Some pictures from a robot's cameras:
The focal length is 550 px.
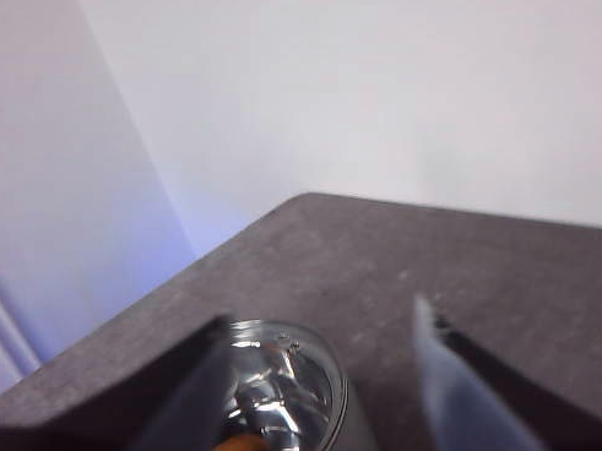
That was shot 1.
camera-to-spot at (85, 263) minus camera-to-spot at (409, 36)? 766 mm
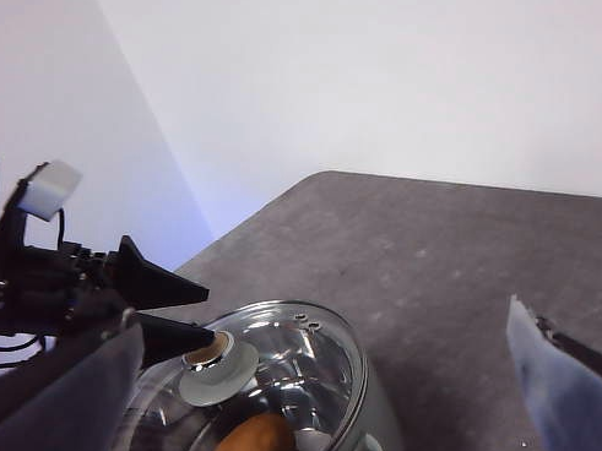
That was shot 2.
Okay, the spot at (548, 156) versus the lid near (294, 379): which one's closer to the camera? The lid near (294, 379)
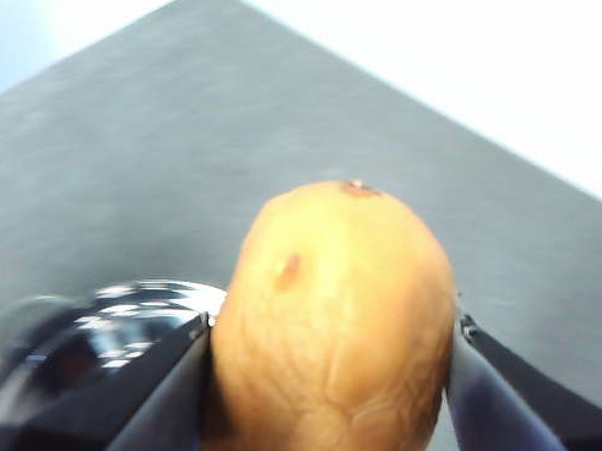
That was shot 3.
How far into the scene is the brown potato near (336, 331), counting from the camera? 96 mm
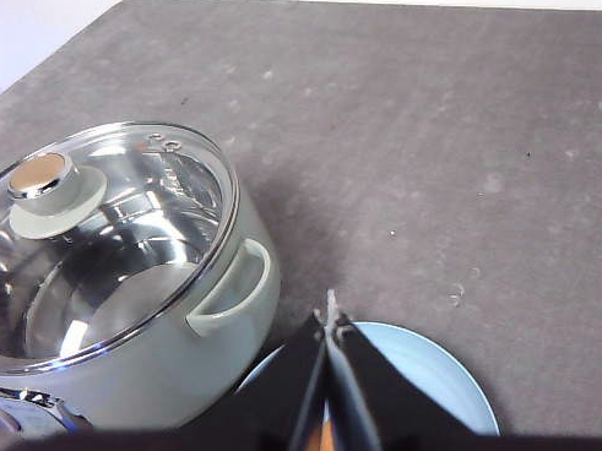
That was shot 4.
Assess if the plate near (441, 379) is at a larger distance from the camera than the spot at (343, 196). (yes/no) No
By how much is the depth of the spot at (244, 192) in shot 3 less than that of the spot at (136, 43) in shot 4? 216 mm
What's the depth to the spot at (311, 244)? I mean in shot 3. 104 mm
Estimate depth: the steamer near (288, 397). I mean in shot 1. 570 mm
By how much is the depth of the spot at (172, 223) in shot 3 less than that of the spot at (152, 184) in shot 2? 1017 mm
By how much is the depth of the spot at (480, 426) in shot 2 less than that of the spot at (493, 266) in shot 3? 114 mm
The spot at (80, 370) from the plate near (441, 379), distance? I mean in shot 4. 245 mm
